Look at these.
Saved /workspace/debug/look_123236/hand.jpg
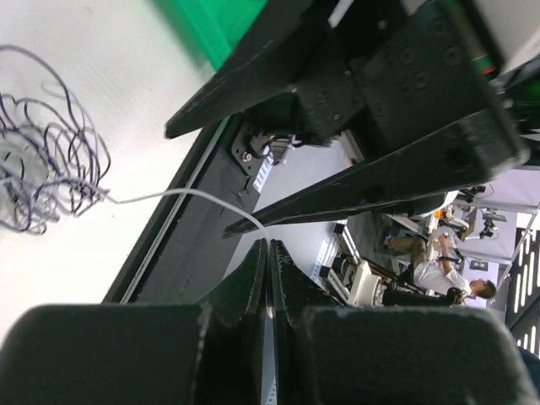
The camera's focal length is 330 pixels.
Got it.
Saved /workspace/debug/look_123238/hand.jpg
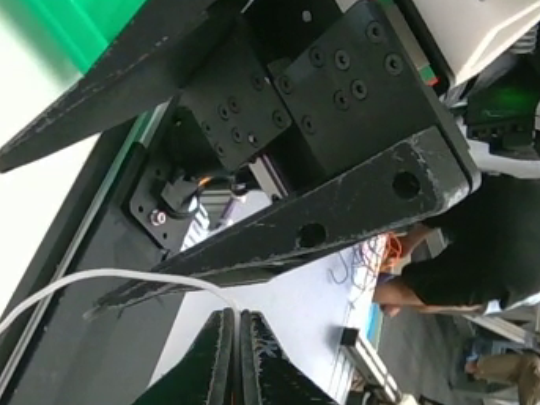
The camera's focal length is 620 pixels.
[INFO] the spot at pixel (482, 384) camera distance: 423 cm
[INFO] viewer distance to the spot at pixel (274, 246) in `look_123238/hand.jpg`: 19 cm
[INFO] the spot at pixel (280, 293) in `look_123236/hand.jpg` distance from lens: 8 cm
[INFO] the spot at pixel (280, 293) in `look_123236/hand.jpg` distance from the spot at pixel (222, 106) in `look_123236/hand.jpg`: 11 cm
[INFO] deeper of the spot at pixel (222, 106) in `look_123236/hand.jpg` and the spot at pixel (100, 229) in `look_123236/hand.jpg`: The spot at pixel (100, 229) in `look_123236/hand.jpg`
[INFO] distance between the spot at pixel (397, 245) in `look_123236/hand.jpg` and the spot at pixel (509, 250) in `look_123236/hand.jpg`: 123 cm
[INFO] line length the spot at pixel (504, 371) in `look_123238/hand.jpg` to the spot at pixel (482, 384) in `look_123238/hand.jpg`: 22 cm
